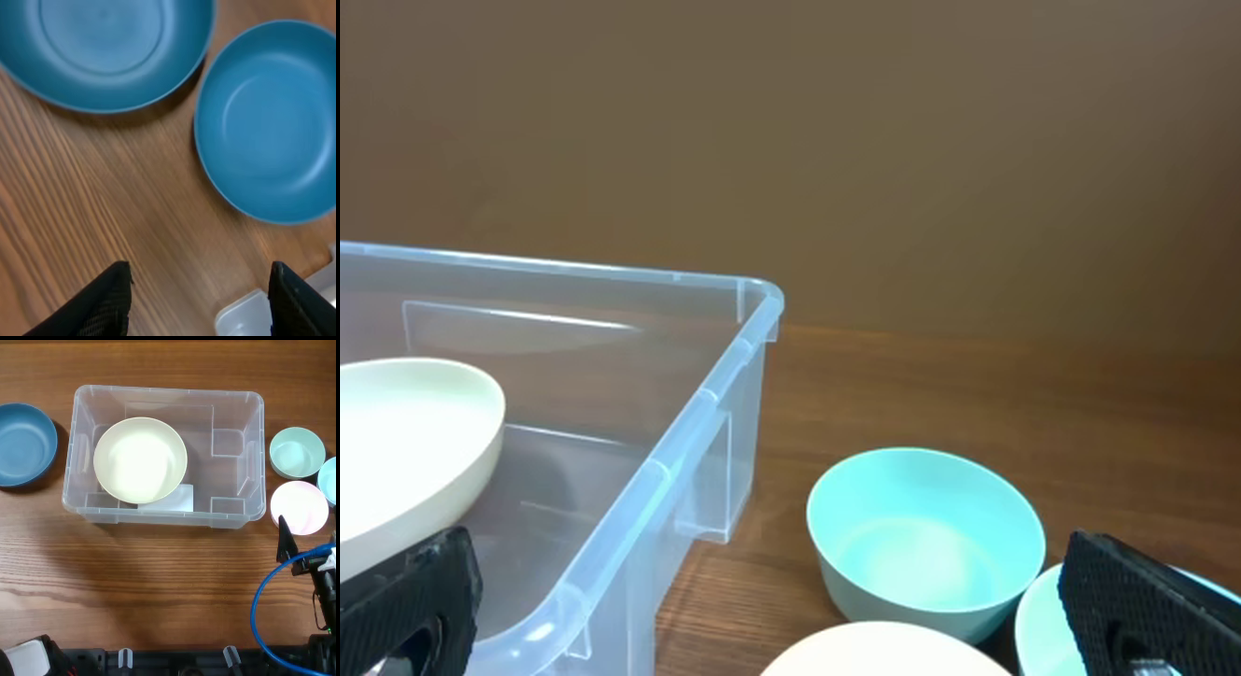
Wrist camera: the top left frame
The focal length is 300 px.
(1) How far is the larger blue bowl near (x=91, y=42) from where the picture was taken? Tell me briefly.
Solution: Maybe 0.295 metres.
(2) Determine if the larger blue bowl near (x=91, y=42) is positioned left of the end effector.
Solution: Yes.
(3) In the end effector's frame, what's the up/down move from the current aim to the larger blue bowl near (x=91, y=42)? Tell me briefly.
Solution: 0.054 metres up relative to the gripper axis.
